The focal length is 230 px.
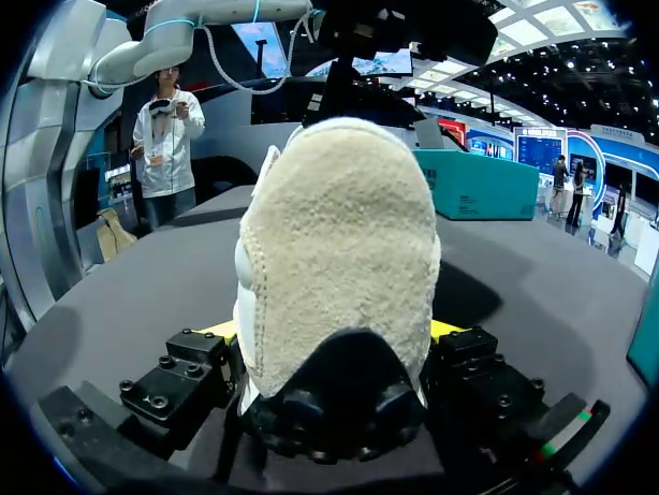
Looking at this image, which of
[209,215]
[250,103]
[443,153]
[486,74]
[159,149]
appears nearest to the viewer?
[443,153]

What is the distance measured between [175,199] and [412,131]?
8.380 ft

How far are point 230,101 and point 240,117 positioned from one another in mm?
284

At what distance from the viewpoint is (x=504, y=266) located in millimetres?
222

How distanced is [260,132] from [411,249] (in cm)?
267.1

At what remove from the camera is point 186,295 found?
0.185m

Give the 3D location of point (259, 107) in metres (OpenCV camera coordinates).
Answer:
(-0.835, -1.628, 2.220)

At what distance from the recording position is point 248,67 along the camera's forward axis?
2.492 m

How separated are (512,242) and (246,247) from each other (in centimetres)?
40.3

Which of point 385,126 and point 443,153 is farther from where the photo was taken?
point 385,126

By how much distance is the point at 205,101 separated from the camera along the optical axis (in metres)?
2.113

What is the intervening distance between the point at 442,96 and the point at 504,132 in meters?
2.183

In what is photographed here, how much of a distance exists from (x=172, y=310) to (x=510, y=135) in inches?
296.73

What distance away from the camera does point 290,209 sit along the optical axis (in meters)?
0.059

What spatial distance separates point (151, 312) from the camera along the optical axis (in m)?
0.153

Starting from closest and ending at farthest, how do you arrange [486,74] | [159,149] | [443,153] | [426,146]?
[443,153] < [426,146] < [159,149] < [486,74]

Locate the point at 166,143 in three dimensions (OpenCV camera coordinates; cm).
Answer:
(-99.7, -62.0, 101.8)

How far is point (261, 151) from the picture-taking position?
2318 mm

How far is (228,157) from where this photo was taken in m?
2.289

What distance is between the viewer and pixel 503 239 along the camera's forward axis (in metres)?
0.303

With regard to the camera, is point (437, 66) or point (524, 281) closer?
point (524, 281)

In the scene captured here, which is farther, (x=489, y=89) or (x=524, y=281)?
(x=489, y=89)

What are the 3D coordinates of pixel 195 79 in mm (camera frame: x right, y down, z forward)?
(-1992, -2432, 2228)
